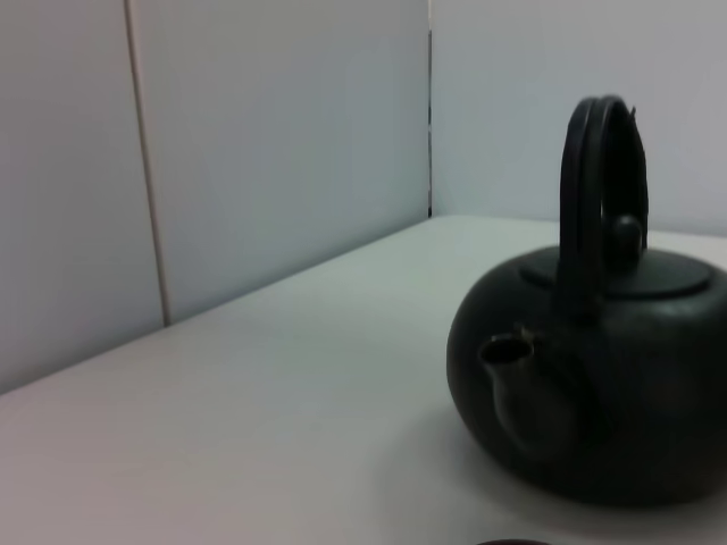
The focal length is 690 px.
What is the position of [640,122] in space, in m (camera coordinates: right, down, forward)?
(0.269, -0.145, 0.662)

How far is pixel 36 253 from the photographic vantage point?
40.7cm

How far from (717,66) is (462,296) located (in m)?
0.324

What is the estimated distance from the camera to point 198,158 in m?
0.496

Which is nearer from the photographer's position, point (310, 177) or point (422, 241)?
point (310, 177)

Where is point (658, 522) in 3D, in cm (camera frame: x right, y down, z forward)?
(11.4, 9.4, 26.4)

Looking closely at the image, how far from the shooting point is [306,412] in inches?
14.17

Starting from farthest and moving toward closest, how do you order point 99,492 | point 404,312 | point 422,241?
point 422,241 → point 404,312 → point 99,492

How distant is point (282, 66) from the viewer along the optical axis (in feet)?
1.818

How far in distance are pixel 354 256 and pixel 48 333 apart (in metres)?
0.300

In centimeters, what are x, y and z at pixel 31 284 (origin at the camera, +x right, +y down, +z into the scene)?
(-18.9, 0.5, 40.7)

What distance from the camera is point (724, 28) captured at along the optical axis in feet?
1.979

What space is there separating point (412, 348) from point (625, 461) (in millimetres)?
201

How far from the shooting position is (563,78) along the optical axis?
0.687m

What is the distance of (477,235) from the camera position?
703 millimetres

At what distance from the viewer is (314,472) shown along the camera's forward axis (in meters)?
0.307

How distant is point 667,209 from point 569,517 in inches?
19.12

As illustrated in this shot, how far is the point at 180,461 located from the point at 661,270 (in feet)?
0.736

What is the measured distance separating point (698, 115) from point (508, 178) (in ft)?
0.621

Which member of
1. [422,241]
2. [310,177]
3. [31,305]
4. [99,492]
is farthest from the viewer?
[422,241]

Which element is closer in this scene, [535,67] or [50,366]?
[50,366]

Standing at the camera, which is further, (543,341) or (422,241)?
(422,241)

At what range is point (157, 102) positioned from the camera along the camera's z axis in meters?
0.459
